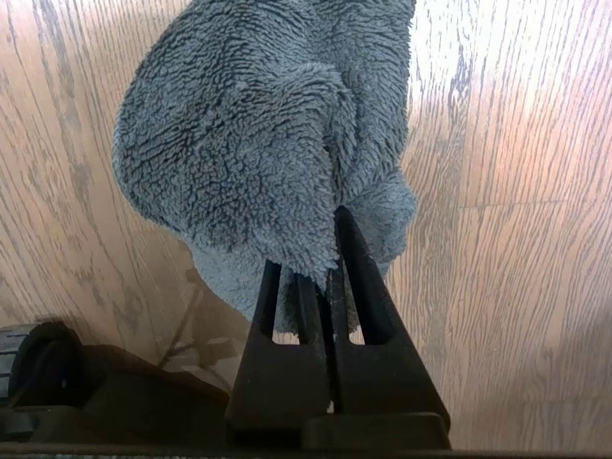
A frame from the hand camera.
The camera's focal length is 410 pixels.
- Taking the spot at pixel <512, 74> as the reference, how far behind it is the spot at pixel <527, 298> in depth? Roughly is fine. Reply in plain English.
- The spot at pixel <527, 298> sits 11 cm further back.
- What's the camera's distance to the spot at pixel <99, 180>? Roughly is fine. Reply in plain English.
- 43 cm from the camera.
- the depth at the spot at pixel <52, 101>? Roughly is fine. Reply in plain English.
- I'd estimate 40 cm.
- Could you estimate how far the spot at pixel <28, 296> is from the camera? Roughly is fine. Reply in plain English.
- Somewhere near 48 cm.
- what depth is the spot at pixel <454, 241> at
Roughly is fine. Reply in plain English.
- It's about 49 cm away.
